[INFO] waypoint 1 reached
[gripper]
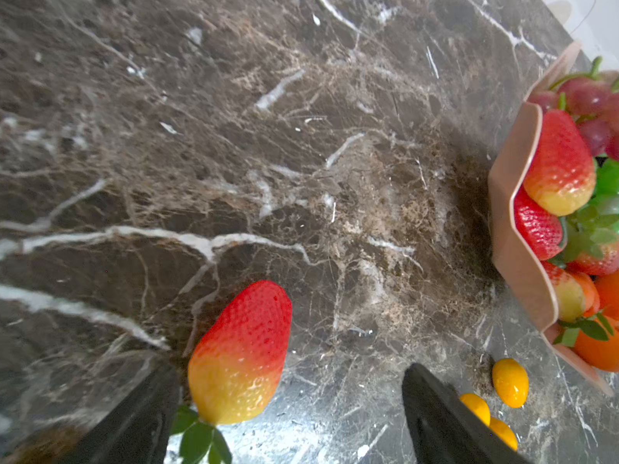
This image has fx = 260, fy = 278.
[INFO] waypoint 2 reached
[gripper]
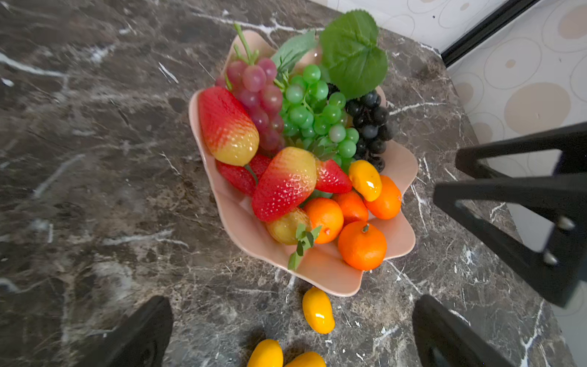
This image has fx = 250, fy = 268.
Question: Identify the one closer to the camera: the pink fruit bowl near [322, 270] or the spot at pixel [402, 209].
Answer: the pink fruit bowl near [322, 270]

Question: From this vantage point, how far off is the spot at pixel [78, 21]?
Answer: 0.227 metres

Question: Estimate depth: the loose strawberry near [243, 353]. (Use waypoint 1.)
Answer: 0.107 metres

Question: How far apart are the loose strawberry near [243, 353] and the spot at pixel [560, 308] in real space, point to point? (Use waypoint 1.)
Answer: 0.217 metres

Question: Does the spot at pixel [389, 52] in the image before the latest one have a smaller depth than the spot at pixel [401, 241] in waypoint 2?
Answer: yes

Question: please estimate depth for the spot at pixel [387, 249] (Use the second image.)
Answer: 0.244 metres

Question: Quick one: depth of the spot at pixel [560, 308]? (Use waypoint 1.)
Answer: 0.193 metres

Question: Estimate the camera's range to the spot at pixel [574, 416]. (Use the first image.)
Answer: 0.336 metres

